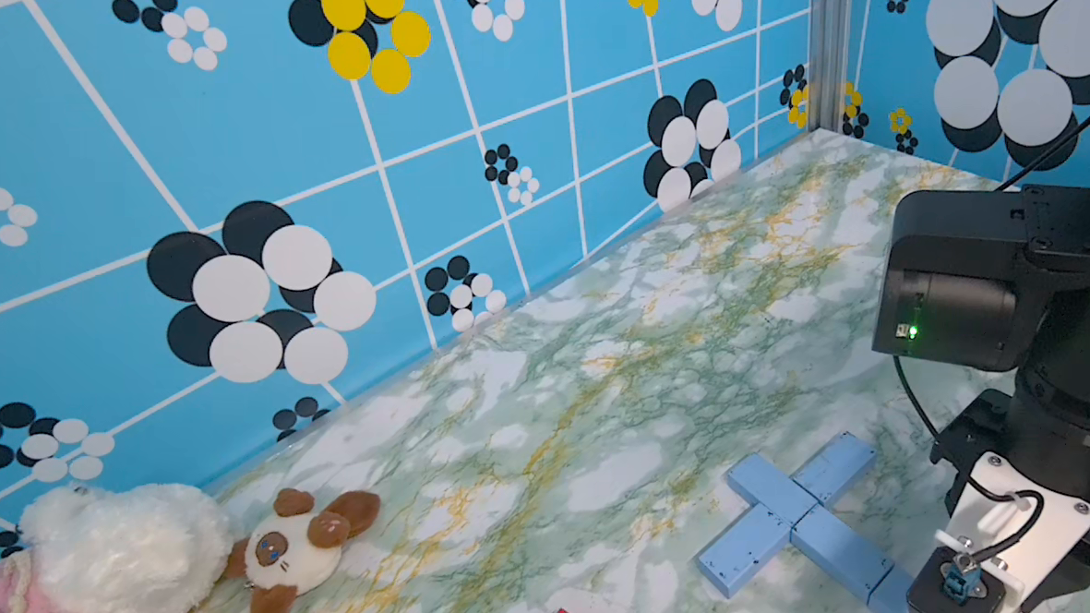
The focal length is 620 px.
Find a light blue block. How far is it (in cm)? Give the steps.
Pixel: (754, 540)
Opposite edges: (712, 580), (777, 515)
Span in pixels = sqrt((777 - 712)^2 + (580 - 515)^2) = 92 px
Physical span: about 6.3 cm
Depth = focal length * physical span / span in pixels = 620 * 6.3 / 92 = 42.5 cm
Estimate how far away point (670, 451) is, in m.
0.501
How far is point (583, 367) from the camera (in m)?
0.587
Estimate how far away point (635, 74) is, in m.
0.702
